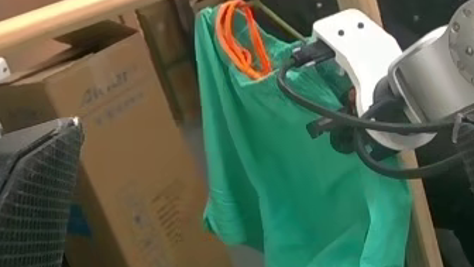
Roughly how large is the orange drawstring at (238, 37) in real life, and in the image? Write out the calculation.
Real size ≈ 8.1 cm
Edges: (225, 2), (255, 80)
Apparent size = √((255 − 225)² + (80 − 2)²) = 84 px
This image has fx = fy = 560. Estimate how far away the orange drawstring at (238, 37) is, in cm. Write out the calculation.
Depth = focal length × real size / apparent size = 560 × 8.1 / 84 = 54.0 cm
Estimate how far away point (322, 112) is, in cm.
37.7
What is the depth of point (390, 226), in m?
0.471
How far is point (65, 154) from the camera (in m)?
0.096
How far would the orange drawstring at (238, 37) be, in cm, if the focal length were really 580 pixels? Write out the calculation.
Depth = focal length × real size / apparent size = 580 × 8.1 / 84 = 55.9 cm
